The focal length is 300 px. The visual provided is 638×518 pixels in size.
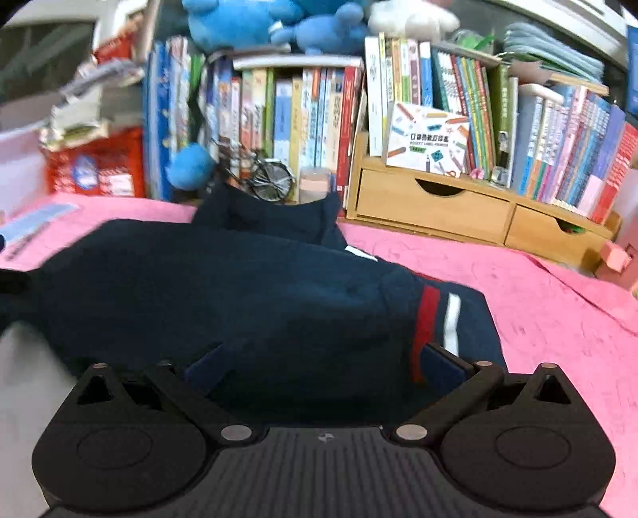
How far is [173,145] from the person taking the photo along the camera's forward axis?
0.419m

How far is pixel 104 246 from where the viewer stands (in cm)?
23.5

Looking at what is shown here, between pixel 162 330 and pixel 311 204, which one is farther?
pixel 311 204

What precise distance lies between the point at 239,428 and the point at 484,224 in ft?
1.435

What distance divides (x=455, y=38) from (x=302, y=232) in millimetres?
417

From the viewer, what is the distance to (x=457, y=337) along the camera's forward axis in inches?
7.33

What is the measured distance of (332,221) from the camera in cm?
29.2

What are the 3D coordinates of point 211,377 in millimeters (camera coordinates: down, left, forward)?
(40, 44, 104)

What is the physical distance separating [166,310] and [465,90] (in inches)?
19.22

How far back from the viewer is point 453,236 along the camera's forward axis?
0.411 metres

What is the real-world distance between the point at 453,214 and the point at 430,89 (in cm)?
20.4

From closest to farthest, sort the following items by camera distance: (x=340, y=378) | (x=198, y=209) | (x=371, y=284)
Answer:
(x=340, y=378)
(x=371, y=284)
(x=198, y=209)

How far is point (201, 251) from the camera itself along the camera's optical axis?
247mm

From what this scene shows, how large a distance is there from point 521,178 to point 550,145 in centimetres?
7.8

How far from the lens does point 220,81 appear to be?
38.2cm

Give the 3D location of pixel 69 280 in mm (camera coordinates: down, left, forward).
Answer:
(5, 222, 187)

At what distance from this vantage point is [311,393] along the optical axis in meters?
0.153

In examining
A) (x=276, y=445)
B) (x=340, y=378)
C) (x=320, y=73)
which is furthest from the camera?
(x=320, y=73)

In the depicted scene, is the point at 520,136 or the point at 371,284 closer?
the point at 371,284

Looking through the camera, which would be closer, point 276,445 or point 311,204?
point 276,445

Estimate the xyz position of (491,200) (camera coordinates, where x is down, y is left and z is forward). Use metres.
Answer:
(-0.109, -0.240, 0.380)

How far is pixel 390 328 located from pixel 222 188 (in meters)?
0.249

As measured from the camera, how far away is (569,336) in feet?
0.780
